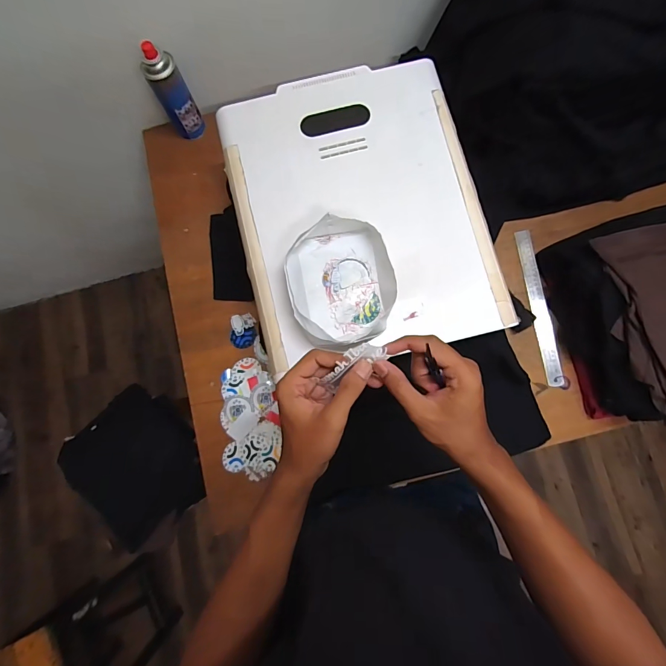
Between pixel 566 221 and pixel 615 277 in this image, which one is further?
pixel 566 221

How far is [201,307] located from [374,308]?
15.17 inches

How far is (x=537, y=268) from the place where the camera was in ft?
2.410

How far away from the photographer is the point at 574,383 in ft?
2.309

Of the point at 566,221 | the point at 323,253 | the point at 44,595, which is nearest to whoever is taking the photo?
the point at 323,253

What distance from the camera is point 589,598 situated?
0.320m

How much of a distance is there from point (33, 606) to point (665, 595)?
7.930 ft

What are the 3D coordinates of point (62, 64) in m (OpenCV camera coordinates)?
(-0.965, -0.957, 1.279)

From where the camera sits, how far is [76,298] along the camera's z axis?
5.198ft

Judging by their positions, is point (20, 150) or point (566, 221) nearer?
point (566, 221)

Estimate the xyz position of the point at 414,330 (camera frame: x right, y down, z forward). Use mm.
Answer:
(130, -3, 569)

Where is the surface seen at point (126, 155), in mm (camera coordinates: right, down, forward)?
(-894, -769, 1557)

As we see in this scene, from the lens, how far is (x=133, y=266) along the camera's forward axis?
1719 millimetres

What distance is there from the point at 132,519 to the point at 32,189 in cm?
125.8

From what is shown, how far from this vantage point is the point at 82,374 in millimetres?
1537

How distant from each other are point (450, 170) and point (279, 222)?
302 millimetres

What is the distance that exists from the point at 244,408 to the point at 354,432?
0.227 meters

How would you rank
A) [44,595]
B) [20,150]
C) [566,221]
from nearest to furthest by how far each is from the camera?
[566,221] → [20,150] → [44,595]

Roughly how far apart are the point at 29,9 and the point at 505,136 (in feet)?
5.100

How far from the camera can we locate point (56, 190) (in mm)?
1392

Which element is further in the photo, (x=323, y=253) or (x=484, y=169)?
(x=484, y=169)

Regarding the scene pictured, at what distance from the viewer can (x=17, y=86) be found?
1.196 m

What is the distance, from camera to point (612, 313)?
1.984 feet
